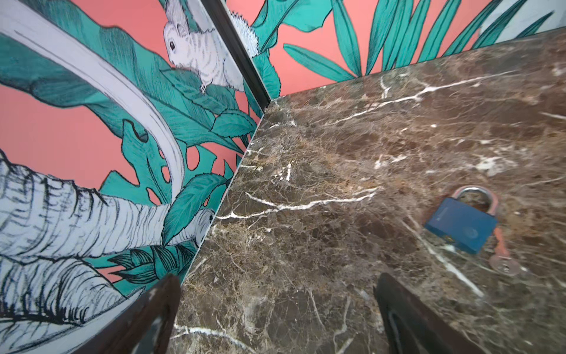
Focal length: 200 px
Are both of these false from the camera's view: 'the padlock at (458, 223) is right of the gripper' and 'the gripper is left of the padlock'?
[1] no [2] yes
1
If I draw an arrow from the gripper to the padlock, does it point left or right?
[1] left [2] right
2
